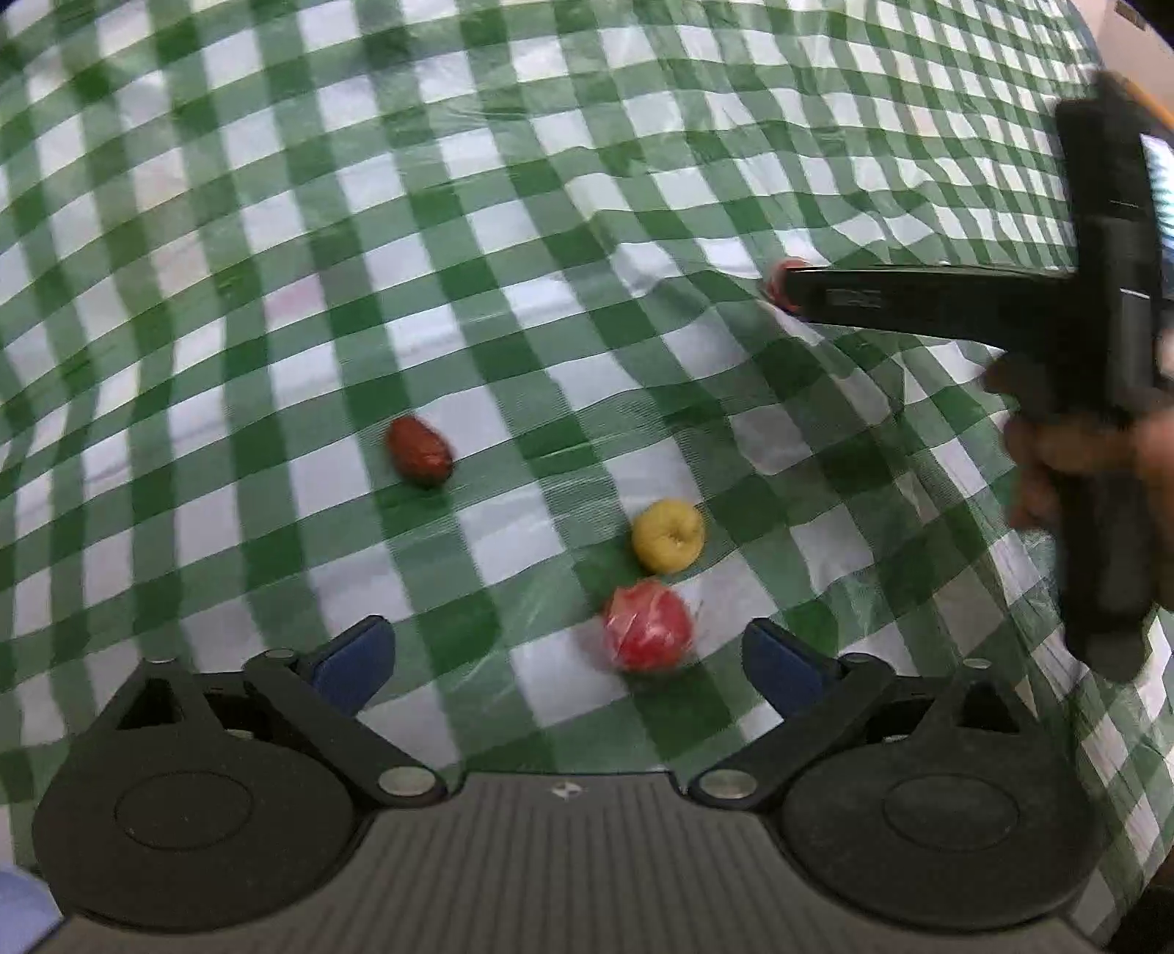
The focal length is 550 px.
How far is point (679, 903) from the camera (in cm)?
4.0
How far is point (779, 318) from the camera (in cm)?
25.9
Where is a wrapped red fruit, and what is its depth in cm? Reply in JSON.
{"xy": [650, 635], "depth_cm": 16.9}
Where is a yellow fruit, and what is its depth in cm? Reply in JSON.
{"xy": [668, 535], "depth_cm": 19.3}
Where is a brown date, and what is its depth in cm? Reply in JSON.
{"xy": [417, 452], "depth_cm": 20.4}
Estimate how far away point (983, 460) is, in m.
0.229
